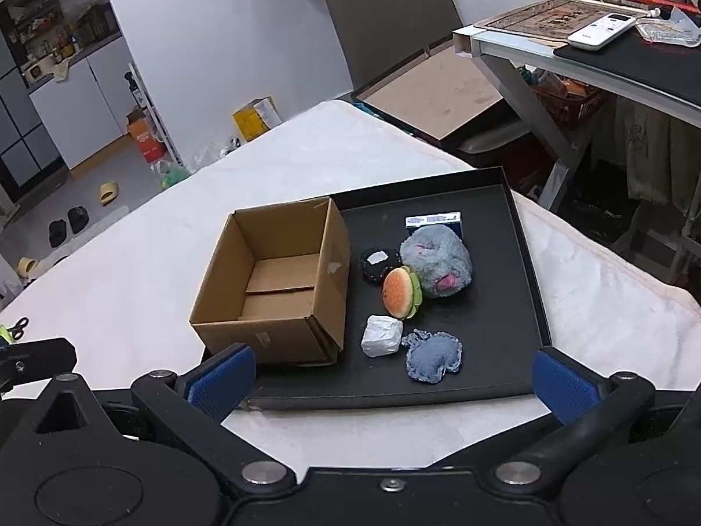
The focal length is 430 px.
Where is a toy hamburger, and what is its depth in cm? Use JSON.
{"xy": [401, 291], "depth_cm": 49.7}
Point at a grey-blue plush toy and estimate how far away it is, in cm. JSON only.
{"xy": [433, 252], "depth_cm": 50.4}
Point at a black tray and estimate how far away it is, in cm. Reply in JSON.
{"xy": [497, 315], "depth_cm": 49.3}
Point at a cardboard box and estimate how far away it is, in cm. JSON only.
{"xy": [276, 281], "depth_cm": 59.1}
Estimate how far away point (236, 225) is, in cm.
58.2
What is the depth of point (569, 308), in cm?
47.4
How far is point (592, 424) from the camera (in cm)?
6.8
